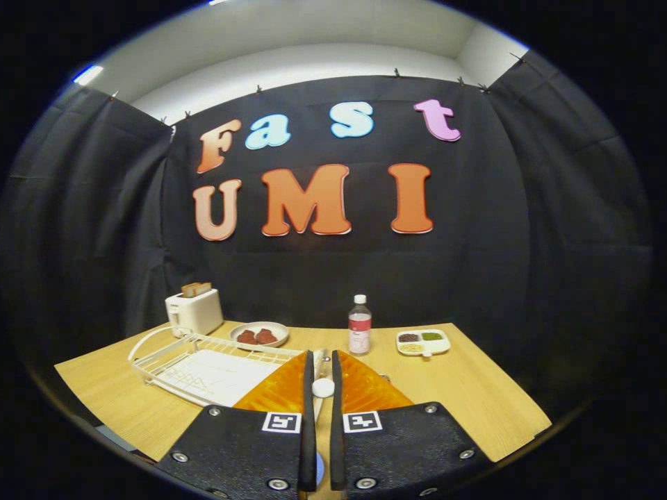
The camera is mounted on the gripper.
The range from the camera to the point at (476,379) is 34.7 cm.
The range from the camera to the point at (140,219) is 81.1 cm.
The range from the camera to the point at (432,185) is 73.1 cm.
